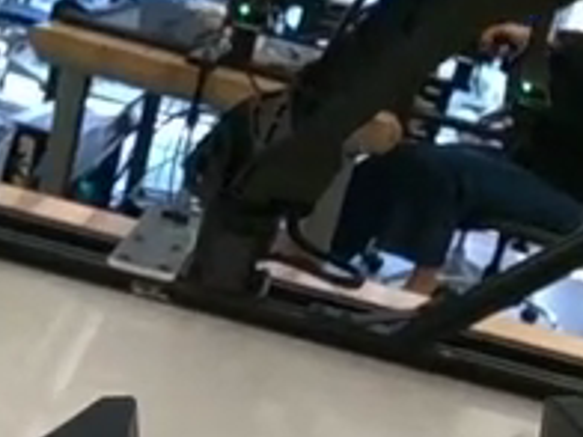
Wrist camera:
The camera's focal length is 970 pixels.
(1) Find the depth of the surface at (257, 423).
A: 14 centimeters
B: 28 centimeters
C: 55 centimeters
Solution: C: 55 centimeters
(2) what is distance of the surface at (486, 162) to the camera
A: 242 centimeters
B: 462 centimeters
C: 67 centimeters
D: 127 centimeters
Solution: A: 242 centimeters
(3) What's the z-distance of the surface at (388, 10) from the camera?
A: 13 centimeters
B: 7 centimeters
C: 27 centimeters
D: 54 centimeters
Solution: D: 54 centimeters
(4) Which is the closer of the two, the surface at (245, 295) or the surface at (438, 141)?
A: the surface at (245, 295)
B: the surface at (438, 141)
Solution: A: the surface at (245, 295)
(5) How far is the surface at (182, 57) from where the picture was taken?
A: 110 centimeters
B: 60 centimeters
C: 201 centimeters
Solution: C: 201 centimeters
(6) What's the depth to the surface at (126, 16)?
A: 121 centimeters
B: 64 centimeters
C: 34 centimeters
D: 229 centimeters
Solution: D: 229 centimeters
(7) What distance is there between the surface at (126, 16) and the surface at (182, 57)?
A: 73 centimeters
B: 152 centimeters
C: 17 centimeters
D: 35 centimeters
Solution: D: 35 centimeters
